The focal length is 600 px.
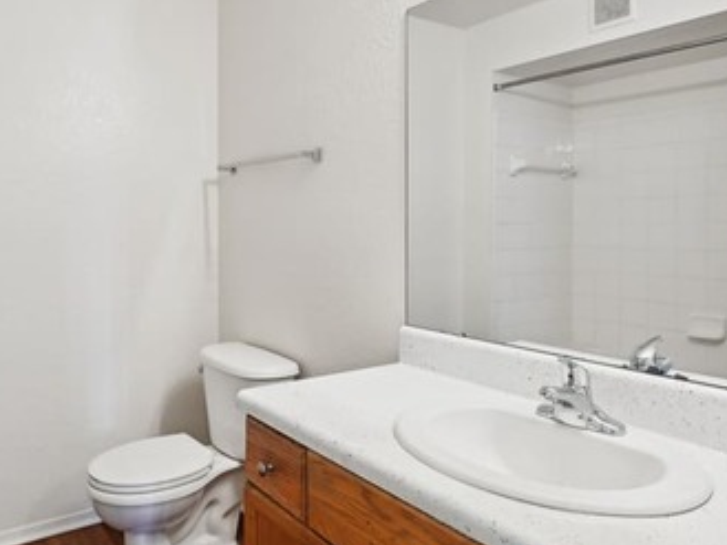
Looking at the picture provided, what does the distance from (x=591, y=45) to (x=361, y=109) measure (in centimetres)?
71

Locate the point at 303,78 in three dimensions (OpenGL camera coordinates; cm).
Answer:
(-22, 69, -207)

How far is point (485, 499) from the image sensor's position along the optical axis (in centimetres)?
94

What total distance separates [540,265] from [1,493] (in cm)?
198

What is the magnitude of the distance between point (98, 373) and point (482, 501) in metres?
1.79

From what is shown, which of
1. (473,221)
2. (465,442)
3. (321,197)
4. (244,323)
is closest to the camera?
(465,442)

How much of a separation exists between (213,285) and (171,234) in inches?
11.6

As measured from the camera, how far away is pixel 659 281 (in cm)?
132

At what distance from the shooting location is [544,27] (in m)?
1.45

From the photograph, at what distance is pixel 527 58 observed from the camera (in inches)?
58.9

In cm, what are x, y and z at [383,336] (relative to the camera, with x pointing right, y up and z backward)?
(5, -18, -185)

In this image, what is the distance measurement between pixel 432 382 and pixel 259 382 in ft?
2.41

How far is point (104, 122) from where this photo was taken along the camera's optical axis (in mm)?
2202

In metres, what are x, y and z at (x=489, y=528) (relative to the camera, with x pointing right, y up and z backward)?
(0.16, -0.34, -0.88)

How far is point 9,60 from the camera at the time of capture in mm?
1952

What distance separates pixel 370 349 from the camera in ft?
6.22

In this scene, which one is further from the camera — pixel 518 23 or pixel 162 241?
pixel 162 241

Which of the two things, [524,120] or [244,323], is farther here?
[244,323]

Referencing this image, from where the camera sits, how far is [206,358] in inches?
87.7

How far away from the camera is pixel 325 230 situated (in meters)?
2.03

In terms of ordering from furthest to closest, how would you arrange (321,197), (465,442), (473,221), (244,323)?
1. (244,323)
2. (321,197)
3. (473,221)
4. (465,442)

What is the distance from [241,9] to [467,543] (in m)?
2.13

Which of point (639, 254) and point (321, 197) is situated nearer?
point (639, 254)
